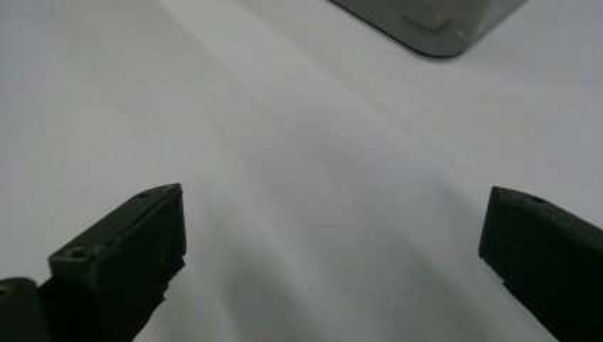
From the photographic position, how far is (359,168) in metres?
0.131

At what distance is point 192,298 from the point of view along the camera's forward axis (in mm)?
106

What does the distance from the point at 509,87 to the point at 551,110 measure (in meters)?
0.021

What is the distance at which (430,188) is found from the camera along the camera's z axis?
12.6 cm

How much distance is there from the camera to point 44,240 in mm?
117

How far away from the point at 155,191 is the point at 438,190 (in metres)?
0.104

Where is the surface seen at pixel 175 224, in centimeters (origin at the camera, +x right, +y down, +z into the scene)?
(-3.1, 1.3, 7.5)

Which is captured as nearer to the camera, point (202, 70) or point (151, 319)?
point (151, 319)

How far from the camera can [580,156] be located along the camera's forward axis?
13.3 centimetres

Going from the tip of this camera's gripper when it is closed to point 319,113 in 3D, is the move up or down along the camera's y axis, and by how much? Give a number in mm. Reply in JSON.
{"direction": "up", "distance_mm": 33}

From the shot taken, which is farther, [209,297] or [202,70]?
[202,70]

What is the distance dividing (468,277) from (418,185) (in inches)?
1.48

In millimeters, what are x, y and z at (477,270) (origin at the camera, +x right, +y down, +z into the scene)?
(63, 36, 110)

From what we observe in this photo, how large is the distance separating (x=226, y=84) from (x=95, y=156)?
0.067 metres

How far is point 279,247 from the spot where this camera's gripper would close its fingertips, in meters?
0.028

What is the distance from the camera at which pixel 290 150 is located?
0.136 meters

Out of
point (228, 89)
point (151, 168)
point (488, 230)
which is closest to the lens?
point (488, 230)

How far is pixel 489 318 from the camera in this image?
0.336 ft

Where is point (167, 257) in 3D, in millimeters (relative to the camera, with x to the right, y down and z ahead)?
(-32, 21, 74)

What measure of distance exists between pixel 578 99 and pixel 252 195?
0.162 meters

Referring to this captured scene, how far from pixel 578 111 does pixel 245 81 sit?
0.526 ft

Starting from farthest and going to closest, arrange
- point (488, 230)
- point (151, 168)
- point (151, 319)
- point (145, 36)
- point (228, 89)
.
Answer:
point (145, 36)
point (228, 89)
point (151, 168)
point (151, 319)
point (488, 230)

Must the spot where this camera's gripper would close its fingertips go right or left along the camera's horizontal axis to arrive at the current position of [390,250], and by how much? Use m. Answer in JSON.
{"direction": "right", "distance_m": 0.024}

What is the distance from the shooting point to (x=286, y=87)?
0.153m

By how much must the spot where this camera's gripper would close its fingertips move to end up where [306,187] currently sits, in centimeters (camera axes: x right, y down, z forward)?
(-0.7, 0.0, 1.4)

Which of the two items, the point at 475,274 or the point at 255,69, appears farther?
the point at 255,69

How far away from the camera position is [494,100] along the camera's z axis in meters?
0.149
